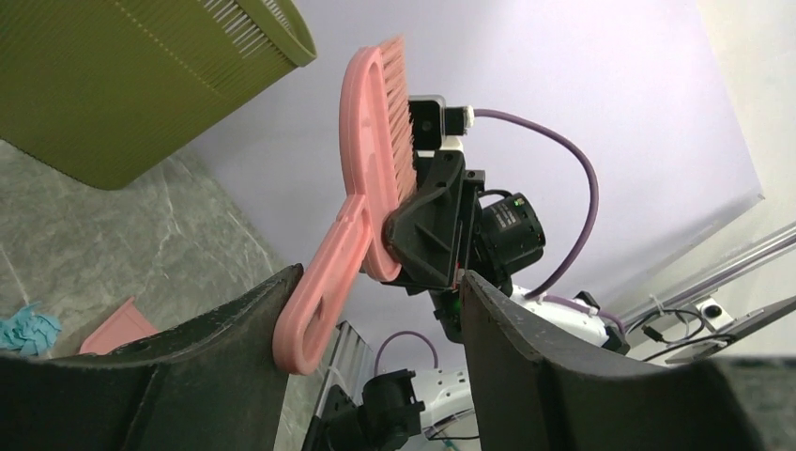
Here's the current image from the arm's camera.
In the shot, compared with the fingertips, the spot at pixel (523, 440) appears lower.
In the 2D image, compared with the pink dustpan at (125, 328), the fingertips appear higher.
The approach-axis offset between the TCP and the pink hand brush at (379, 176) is 6 cm.
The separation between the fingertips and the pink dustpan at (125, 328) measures 38 cm.
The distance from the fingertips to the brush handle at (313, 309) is 3 cm.
